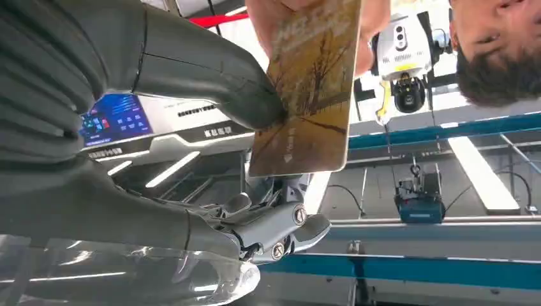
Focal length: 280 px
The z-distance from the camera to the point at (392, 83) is 180 centimeters.
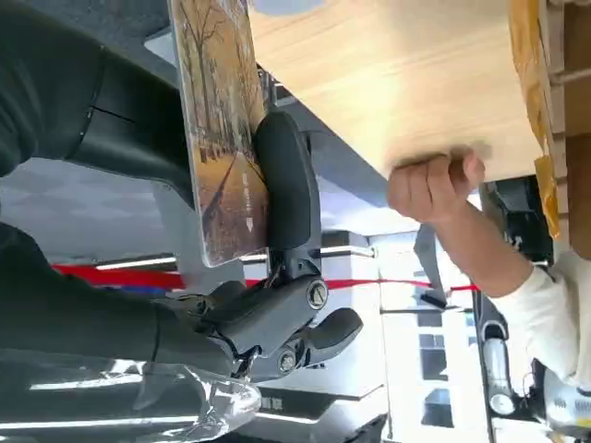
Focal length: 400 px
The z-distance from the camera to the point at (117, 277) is 100 centimeters.
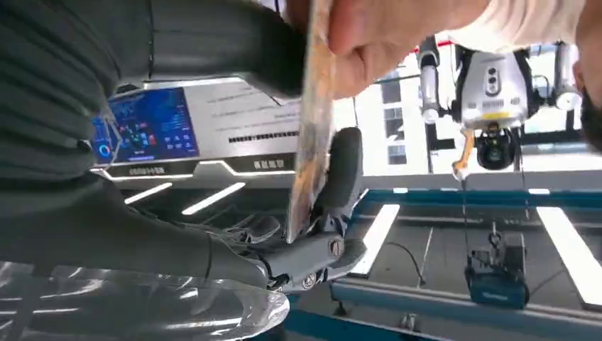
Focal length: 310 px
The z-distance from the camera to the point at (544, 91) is 150 centimeters.
